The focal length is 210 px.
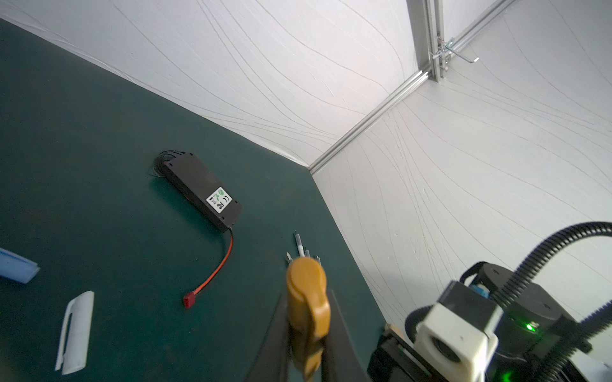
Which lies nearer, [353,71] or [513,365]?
[513,365]

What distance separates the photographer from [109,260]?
0.773ft

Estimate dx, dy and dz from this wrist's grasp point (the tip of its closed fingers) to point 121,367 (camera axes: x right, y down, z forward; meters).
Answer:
(-0.166, 0.109, 0.104)

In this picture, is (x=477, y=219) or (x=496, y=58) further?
(x=496, y=58)

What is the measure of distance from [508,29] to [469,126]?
303 mm

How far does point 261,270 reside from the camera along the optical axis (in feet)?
1.296

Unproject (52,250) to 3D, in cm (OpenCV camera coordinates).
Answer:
(-24.2, 6.1, 20.7)

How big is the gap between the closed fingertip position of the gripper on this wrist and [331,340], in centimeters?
3.2

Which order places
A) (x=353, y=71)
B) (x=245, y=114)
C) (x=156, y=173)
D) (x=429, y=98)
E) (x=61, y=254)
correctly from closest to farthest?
(x=61, y=254)
(x=156, y=173)
(x=245, y=114)
(x=353, y=71)
(x=429, y=98)

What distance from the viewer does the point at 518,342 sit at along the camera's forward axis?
0.188m

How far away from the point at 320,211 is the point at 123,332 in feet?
1.954

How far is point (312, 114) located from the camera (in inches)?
27.92

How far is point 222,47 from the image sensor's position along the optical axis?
17.61 inches

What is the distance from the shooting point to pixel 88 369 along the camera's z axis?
0.183 meters

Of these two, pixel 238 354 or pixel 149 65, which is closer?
pixel 238 354

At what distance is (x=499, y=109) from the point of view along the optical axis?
63.7cm

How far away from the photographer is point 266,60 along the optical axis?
0.508 m

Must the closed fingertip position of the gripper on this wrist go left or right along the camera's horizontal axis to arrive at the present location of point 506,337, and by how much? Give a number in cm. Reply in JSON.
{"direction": "right", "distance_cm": 18.2}

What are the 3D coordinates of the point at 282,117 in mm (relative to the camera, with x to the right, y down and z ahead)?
(-62, -193, 667)

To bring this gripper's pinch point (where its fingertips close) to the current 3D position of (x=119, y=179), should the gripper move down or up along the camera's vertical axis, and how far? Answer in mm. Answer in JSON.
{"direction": "up", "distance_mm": 57}

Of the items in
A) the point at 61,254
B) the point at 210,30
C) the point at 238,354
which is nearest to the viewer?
the point at 61,254

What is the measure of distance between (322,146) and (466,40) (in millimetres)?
579

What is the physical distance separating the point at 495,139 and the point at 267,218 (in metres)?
0.691

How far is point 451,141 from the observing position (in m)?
0.690

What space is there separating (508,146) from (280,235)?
680 millimetres

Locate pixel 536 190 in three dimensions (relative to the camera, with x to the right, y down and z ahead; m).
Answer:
(0.614, 0.018, 0.559)

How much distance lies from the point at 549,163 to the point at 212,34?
861 millimetres
